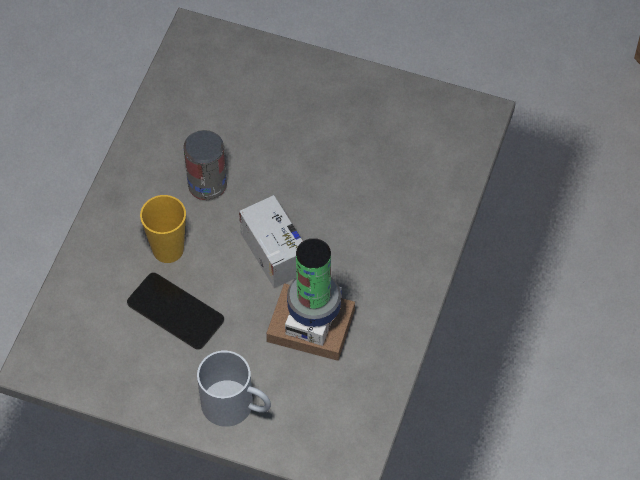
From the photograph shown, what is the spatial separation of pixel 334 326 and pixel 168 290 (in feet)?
0.928

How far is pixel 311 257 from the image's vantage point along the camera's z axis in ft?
8.934

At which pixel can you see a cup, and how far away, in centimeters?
[164,227], 299.1 centimeters

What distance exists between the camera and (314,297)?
2.795 metres

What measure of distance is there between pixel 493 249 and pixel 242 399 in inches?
42.35

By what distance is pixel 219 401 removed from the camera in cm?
276.2

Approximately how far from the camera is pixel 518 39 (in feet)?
13.106

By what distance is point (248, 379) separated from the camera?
108.96 inches

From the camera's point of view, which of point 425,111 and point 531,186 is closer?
point 425,111

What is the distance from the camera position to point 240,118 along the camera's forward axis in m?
3.140

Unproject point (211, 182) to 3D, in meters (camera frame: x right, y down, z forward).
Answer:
(-0.180, -0.096, 3.003)

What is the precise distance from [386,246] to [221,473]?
2.296ft

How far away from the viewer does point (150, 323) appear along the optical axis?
9.623ft

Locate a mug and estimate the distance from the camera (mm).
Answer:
[227,389], 2867 mm

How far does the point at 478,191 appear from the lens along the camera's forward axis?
3062 mm

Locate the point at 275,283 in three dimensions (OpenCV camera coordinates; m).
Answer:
(-0.073, 0.071, 2.954)

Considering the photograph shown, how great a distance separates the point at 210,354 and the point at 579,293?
1.120 meters

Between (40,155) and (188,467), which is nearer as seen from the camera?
(188,467)

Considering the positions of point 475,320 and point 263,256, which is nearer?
point 263,256
